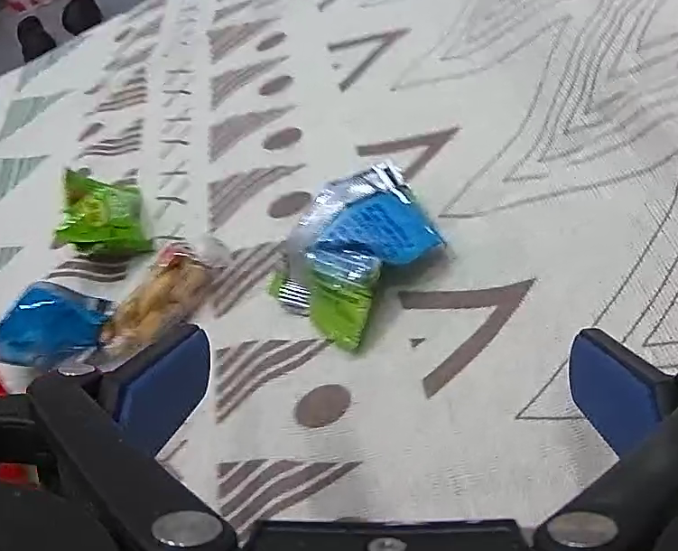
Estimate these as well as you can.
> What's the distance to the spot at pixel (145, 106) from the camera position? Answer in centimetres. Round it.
37 cm
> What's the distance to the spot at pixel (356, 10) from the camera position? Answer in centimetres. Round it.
34 cm
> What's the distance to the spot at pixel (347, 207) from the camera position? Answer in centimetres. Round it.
22 cm
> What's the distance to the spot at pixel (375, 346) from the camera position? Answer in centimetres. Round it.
21 cm
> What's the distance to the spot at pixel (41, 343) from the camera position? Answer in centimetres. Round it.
24 cm
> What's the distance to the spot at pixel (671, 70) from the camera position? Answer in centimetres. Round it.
18 cm
